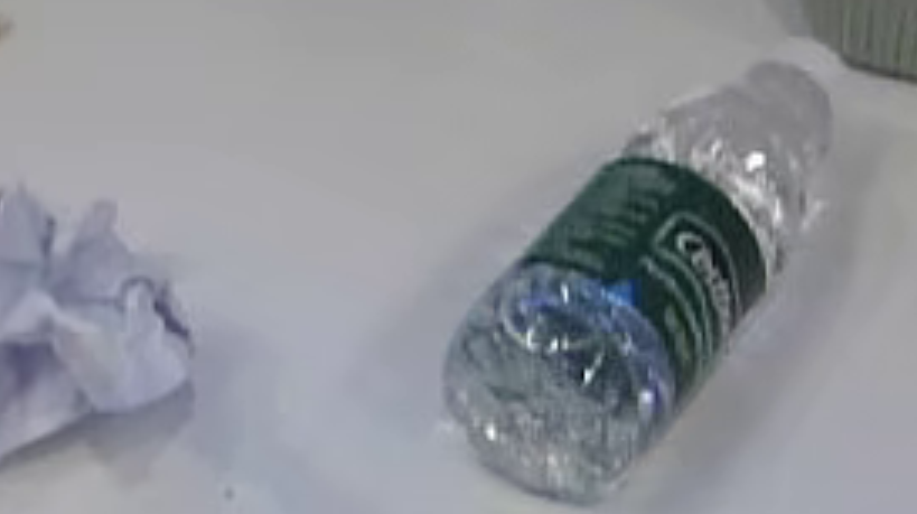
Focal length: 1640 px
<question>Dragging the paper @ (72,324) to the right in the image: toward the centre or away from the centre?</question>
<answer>Toward the centre.</answer>
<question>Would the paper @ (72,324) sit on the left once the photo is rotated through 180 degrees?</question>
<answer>No.</answer>
